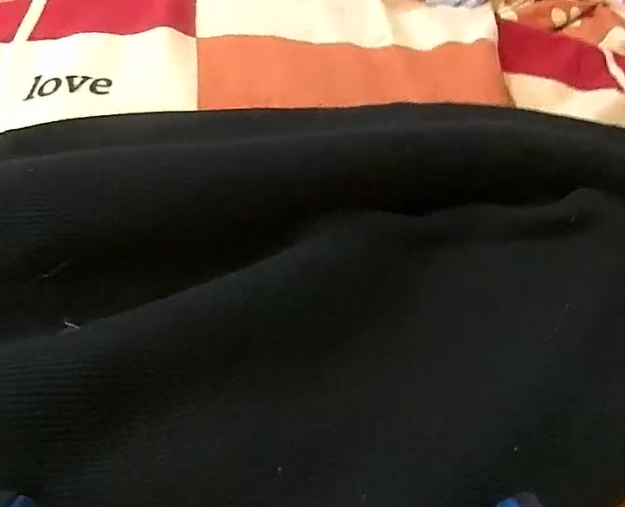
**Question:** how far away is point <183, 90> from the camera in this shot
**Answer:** approximately 277 millimeters

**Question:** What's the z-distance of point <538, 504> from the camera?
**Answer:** approximately 95 millimeters

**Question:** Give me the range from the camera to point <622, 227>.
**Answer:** approximately 195 millimeters

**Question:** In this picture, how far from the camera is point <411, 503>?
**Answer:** approximately 103 millimeters

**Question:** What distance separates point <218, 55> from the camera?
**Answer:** approximately 301 millimeters

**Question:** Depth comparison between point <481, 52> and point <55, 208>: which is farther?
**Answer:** point <481, 52>

